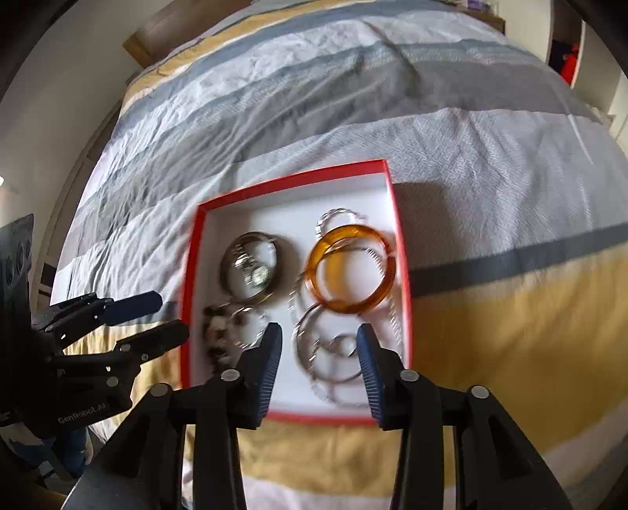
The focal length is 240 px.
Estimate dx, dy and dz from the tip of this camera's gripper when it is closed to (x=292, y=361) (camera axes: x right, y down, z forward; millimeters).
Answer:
(-24, 45, 70)

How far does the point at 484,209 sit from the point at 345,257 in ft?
0.453

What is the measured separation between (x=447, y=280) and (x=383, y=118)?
0.196m

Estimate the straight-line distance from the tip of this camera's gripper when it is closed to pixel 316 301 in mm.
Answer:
78

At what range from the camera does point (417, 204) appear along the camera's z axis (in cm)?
20.0

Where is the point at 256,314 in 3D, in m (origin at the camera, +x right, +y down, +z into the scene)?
(-0.059, 0.045, 0.222)

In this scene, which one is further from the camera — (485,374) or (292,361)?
(292,361)

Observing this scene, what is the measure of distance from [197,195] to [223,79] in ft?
1.395

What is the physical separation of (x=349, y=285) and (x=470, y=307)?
10.4 cm

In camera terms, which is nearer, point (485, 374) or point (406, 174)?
point (485, 374)

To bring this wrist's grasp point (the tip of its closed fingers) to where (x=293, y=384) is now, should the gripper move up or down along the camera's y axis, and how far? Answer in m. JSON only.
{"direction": "down", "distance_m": 0.065}

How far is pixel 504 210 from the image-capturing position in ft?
0.552

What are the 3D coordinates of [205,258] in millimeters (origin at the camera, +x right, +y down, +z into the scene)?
(-125, -9, 246)

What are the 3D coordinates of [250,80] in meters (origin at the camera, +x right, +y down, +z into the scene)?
(-0.149, -0.403, 0.392)

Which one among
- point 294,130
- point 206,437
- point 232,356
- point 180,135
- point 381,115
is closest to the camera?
point 206,437

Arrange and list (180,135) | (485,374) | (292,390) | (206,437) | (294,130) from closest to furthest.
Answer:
(206,437) < (485,374) < (292,390) < (294,130) < (180,135)

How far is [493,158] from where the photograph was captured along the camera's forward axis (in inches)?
7.19

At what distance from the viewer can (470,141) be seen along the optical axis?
0.642 feet

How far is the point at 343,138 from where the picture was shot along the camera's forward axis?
0.246 metres

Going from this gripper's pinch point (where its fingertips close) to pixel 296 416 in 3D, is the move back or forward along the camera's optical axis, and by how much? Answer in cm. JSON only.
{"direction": "forward", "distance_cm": 2.7}

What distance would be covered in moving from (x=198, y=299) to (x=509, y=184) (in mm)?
337

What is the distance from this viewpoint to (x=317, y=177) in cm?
20.9

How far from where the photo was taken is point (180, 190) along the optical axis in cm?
32.5

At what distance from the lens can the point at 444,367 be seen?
0.158 meters

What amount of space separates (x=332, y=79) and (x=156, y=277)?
39.2cm

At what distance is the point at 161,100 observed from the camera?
0.633 metres

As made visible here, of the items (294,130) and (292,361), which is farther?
(294,130)
